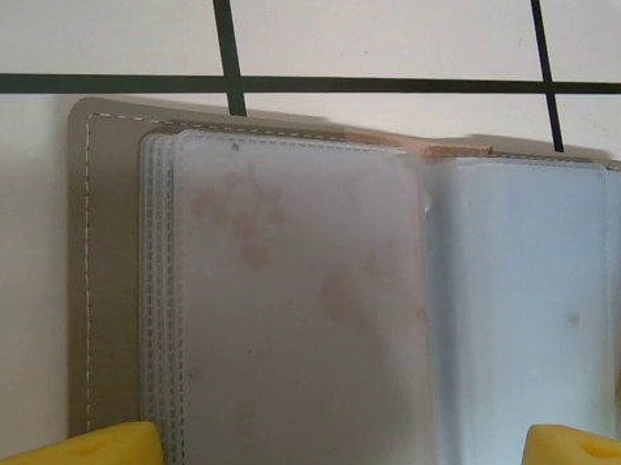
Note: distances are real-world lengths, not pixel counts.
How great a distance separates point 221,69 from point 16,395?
0.257 feet

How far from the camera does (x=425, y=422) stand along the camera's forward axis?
115 mm

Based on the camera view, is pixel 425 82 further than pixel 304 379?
Yes

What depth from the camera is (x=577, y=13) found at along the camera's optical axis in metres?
0.167

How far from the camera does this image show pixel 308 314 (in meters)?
0.107

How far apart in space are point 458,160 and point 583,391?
0.073 metres

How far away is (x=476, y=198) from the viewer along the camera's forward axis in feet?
0.423

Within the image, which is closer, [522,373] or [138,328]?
[138,328]

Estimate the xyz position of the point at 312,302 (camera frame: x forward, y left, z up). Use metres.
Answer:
(0.108, 0.000, -0.015)

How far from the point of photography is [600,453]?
2.95 inches

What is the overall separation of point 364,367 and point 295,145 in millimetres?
51

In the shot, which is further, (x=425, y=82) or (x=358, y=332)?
(x=425, y=82)

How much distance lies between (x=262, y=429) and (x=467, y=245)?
2.56 inches

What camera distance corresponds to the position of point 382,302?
114 millimetres

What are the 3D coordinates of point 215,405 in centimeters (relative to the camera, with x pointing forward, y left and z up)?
(10.0, 1.8, -3.4)

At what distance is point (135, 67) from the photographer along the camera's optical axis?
0.365 feet

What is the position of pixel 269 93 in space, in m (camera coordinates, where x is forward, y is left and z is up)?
(0.122, 0.009, 0.032)

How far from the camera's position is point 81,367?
0.099 meters

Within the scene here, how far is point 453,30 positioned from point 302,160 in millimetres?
68

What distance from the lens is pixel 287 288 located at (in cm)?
10.6

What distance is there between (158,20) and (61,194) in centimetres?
4.3
